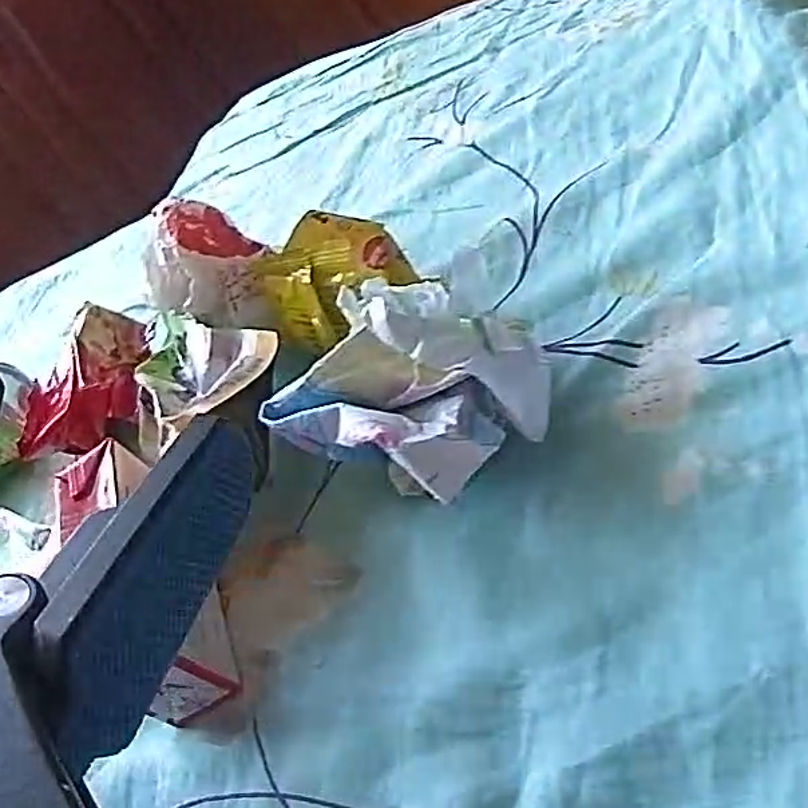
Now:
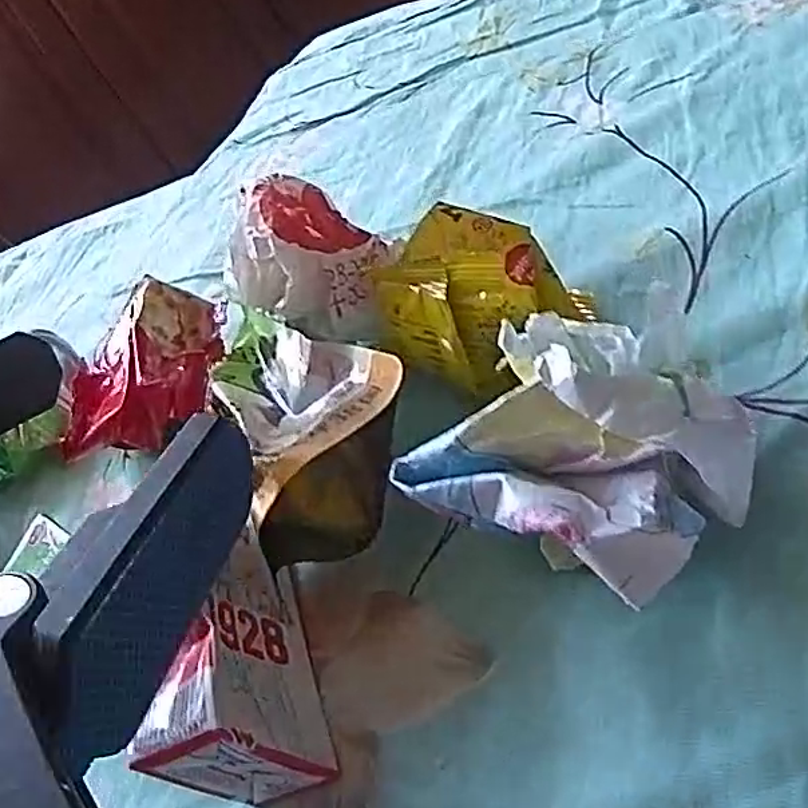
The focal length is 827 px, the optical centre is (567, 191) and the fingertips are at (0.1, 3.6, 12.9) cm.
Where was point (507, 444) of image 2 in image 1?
[344, 381]
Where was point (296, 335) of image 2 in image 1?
[201, 327]
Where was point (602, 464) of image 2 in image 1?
[420, 393]
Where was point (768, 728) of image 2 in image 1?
[569, 608]
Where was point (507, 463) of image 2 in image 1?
[346, 396]
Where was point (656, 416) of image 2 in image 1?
[457, 348]
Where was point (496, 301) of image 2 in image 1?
[347, 278]
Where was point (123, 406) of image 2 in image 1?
[68, 409]
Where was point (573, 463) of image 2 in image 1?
[400, 396]
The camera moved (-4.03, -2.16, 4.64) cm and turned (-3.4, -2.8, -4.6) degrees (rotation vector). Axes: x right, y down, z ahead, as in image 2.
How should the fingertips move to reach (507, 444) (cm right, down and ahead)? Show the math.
Same point in image 1: (344, 381)
Lens distortion: small
With the camera's turn undone = (344, 381) rotated by (3.4, 2.8, 4.6) degrees = (377, 312)
Shift in y = 312 − 444 = -132 px
Pixels from centre = 312 − 191 = 121 px
Depth = (focal length × move down − pixels from centre × move ahead) ÷ shift = (827 × (-2.16) − 121 × 4.64) ÷ (-132) = (-1786.32 − 561.44) ÷ (-132) = -2347.76 ÷ (-132) = 17.8 cm
Right of the camera ≈ -1.3 cm
Down from the camera ≈ 5.7 cm
Offset = (right, down, depth) − fingertips = (-1.3, 5.7, 17.8) − (0.1, 3.6, 12.9) = (-1.4, 2.1, 4.9) cm
If I closed now, would that point be between the fingertips? no
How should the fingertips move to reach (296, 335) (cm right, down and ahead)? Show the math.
Same point in image 1: (201, 327)
Lens distortion: large, but it has little effect on this depth
With the camera's turn undone = (201, 327) rotated by (3.4, 2.8, 4.6) degrees = (243, 248)
Shift in y = 248 − 335 = -87 px
Pixels from centre = 248 − 191 = 57 px
Depth = (focal length × move down − pixels from centre × move ahead) ÷ shift = (827 × (-2.16) − 57 × 4.64) ÷ (-87) = (-1786.32 − 264.48) ÷ (-87) = -2050.8 ÷ (-87) = 23.6 cm
Right of the camera ≈ -8.1 cm
Down from the camera ≈ 4.3 cm
Offset = (right, down, depth) − fingertips = (-8.1, 4.3, 23.6) − (0.1, 3.6, 12.9) = (-8.2, 0.7, 10.7) cm
If I closed now, would that point be between the fingertips? no
